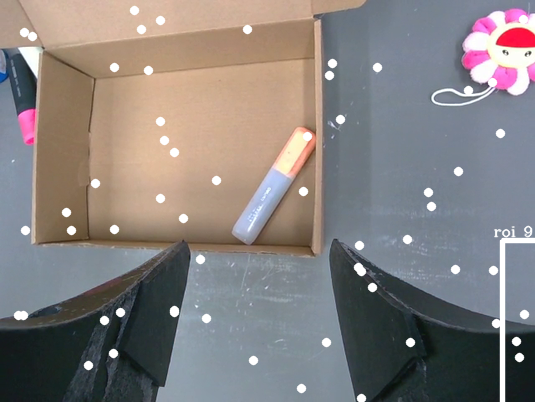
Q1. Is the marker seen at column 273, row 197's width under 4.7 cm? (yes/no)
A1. Yes.

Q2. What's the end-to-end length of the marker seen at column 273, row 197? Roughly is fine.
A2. 12 cm.

